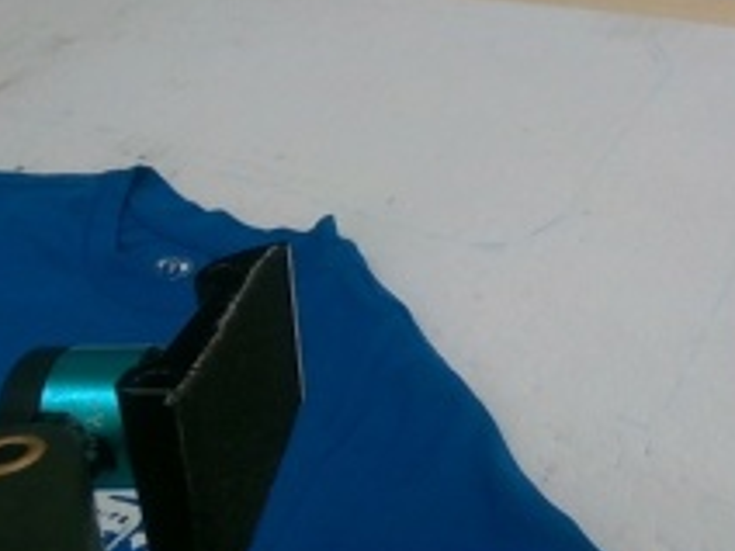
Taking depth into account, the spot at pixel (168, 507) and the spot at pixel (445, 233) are 24.4 cm apart.
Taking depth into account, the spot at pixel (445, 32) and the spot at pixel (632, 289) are 24.0 cm apart.
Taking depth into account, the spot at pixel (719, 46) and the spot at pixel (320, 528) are 30.7 cm apart.
